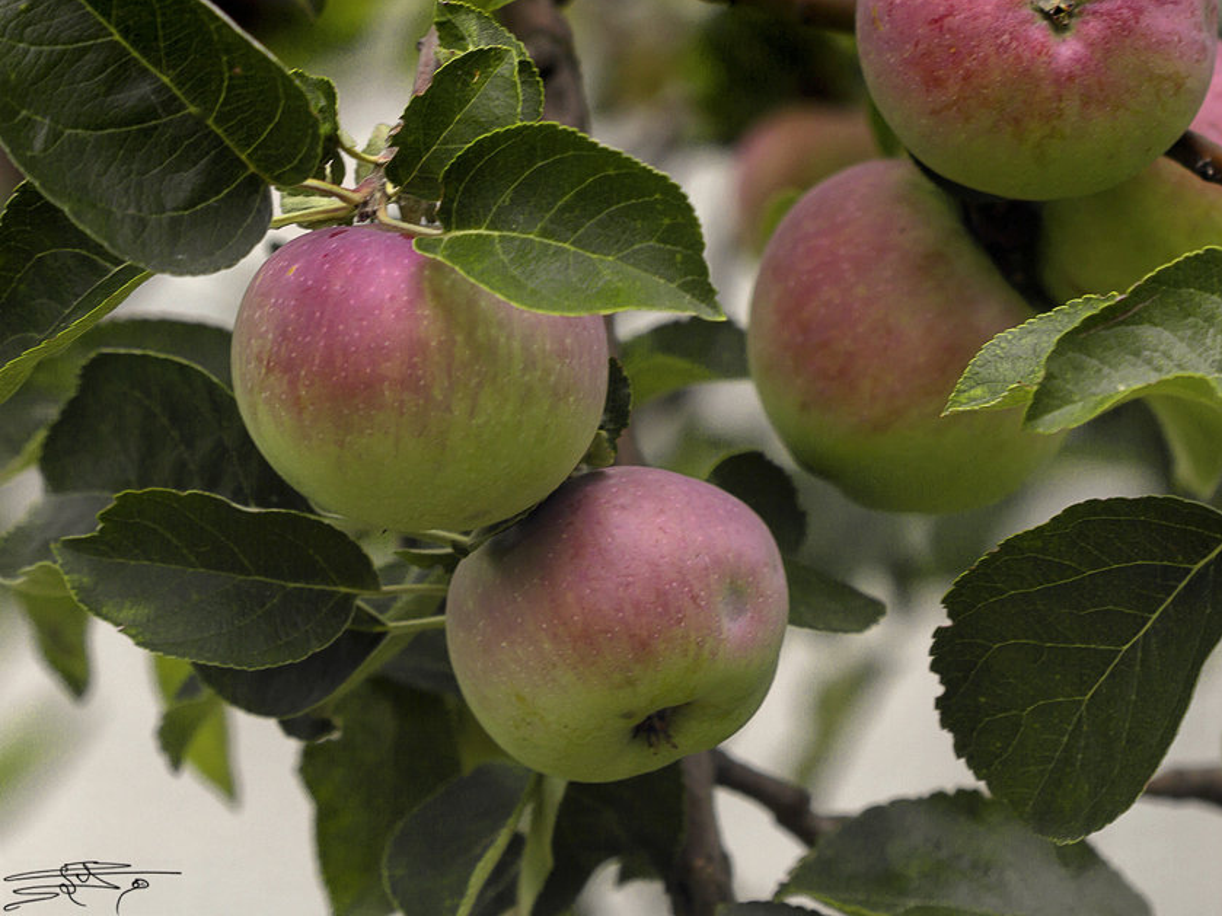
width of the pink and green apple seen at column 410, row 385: 2.5 inches.
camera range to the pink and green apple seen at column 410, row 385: 16.0 inches.
